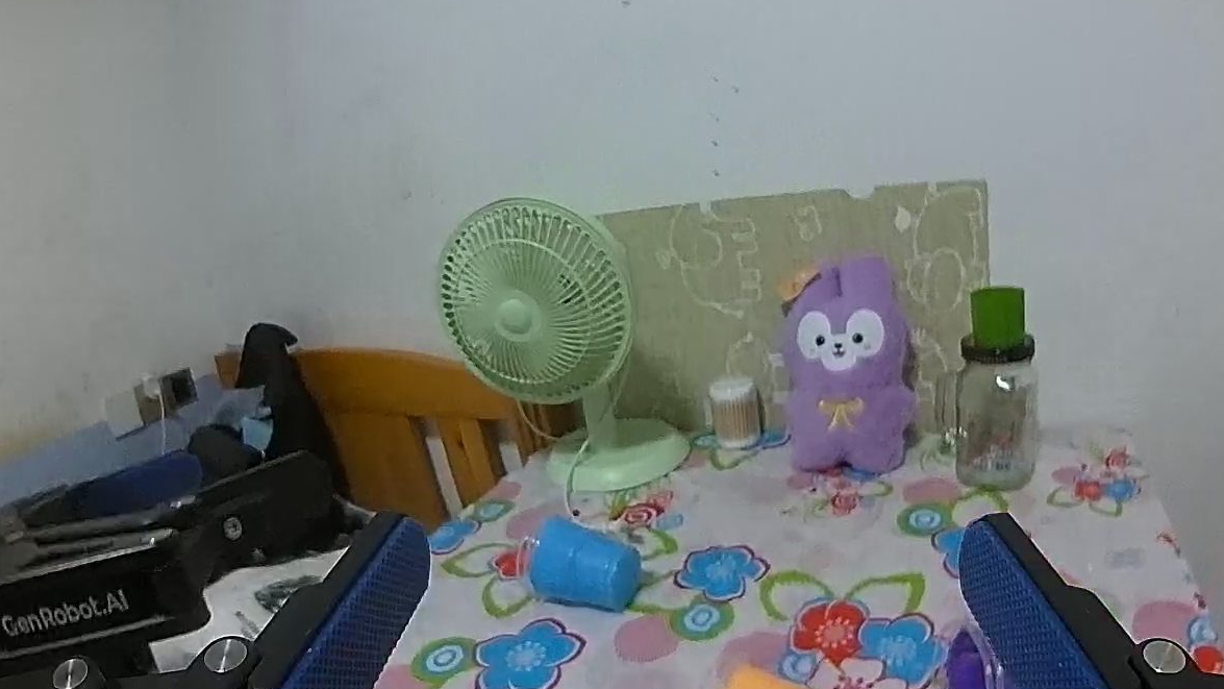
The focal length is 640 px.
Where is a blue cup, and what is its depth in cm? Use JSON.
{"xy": [568, 564], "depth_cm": 46.4}
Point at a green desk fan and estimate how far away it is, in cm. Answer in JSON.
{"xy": [532, 281], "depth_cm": 60.2}
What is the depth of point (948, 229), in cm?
65.0
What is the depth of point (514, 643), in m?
0.441
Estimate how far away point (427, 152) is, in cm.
85.7
